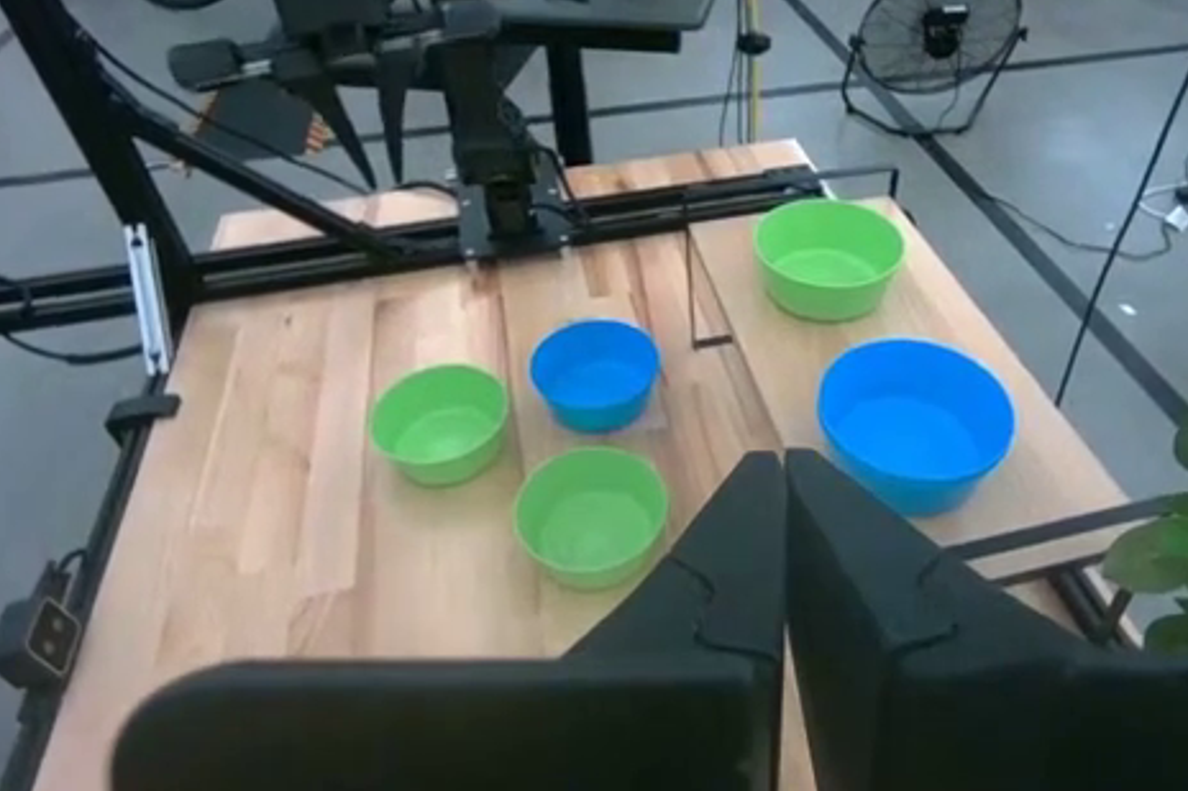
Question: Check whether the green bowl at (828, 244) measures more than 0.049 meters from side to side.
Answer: yes

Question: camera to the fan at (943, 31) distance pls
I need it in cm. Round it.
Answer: Roughly 283 centimeters.

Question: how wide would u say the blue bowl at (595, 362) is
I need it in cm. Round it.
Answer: The blue bowl at (595, 362): about 12 centimeters.

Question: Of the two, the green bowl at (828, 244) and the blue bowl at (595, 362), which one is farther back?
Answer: Probably the blue bowl.

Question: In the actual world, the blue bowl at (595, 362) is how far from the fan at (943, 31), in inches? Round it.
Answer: The distance is about 97 inches.

